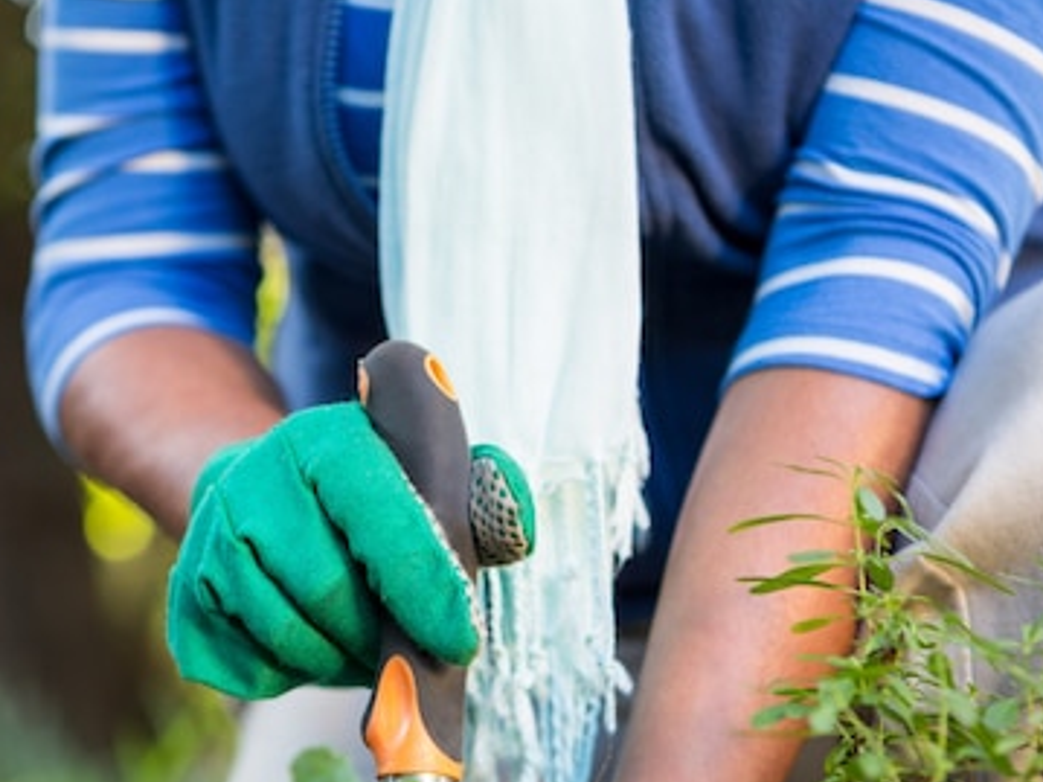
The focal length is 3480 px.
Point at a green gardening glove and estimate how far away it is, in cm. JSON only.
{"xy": [321, 559], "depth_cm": 108.0}
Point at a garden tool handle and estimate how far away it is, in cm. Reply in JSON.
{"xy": [445, 492], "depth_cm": 106.2}
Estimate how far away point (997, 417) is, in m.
1.210
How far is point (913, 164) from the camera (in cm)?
124.5
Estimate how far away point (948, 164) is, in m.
1.241
